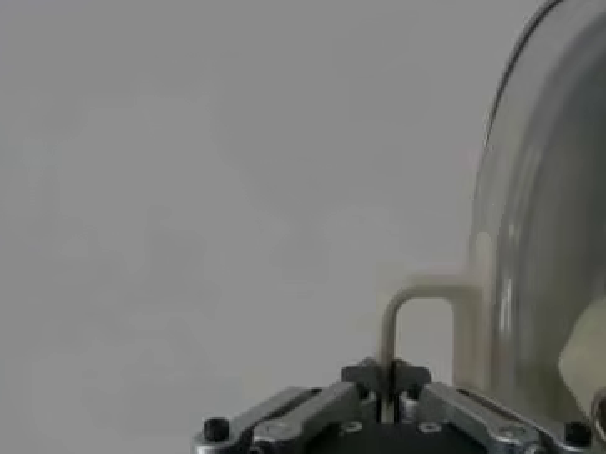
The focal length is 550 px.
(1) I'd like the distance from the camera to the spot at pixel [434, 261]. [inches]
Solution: 21.1 inches from the camera.
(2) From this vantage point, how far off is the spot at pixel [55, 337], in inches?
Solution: Somewhere near 22.4 inches.
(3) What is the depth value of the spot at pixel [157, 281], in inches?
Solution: Estimated at 21.8 inches.
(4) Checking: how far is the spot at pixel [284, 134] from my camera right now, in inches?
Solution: 21.2 inches, roughly.
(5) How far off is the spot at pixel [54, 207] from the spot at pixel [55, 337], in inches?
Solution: Roughly 5.1 inches in a straight line.
